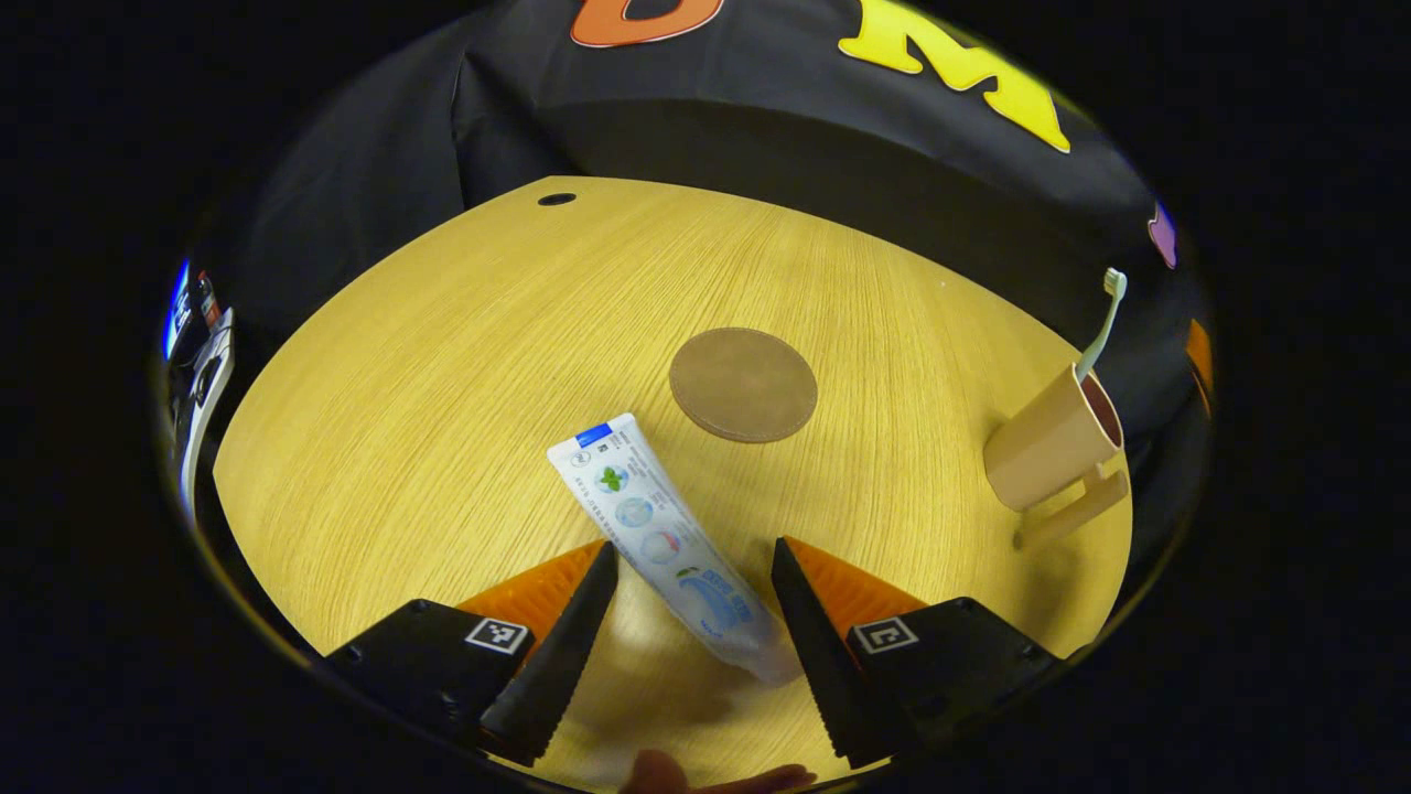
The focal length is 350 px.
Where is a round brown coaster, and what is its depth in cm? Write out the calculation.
Position in the image: (742, 376)
Opposite edges: (671, 384), (816, 384)
Size in the image = 816 - 671 = 145 px
Actual size ~ 9.3 cm
Depth = focal length * actual size / size in the image = 350 * 9.3 / 145 = 22.4 cm
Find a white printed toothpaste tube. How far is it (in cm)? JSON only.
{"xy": [644, 516], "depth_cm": 13.9}
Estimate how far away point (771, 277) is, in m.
0.302
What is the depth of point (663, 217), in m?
0.370
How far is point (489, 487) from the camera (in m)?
0.159
